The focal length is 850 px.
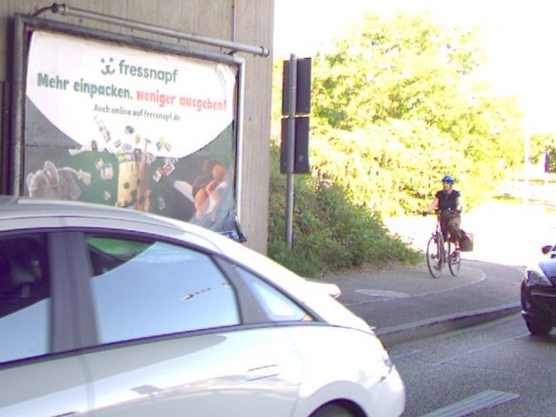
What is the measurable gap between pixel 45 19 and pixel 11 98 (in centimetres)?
97

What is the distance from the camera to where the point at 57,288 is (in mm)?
4209

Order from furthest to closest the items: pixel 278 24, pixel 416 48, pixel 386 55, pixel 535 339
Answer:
pixel 416 48 → pixel 386 55 → pixel 278 24 → pixel 535 339

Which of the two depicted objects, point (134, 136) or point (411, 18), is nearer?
point (134, 136)

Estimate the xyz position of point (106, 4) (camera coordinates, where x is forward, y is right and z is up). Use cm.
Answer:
(1012, -209, 241)

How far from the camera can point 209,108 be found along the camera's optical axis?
37.7ft

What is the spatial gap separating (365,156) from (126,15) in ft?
137

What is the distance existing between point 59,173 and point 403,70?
53.0m

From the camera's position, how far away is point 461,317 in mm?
10964

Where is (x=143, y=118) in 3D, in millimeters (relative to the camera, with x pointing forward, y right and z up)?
(10537, -1692, 1086)

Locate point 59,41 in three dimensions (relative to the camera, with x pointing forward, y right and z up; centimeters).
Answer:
(946, -251, 187)

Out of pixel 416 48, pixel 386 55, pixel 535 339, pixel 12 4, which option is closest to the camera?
pixel 12 4

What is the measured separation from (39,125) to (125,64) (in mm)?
1513

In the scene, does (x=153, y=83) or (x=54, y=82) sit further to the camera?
(x=153, y=83)

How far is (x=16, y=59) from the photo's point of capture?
8928 millimetres

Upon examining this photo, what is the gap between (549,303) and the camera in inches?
400

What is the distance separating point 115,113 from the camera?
10163 millimetres

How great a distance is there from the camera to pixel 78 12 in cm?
906

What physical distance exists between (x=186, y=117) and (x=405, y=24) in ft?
179

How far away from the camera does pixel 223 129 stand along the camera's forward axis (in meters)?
11.7

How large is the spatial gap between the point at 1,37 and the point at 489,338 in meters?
6.24

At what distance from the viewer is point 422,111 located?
58.6 metres
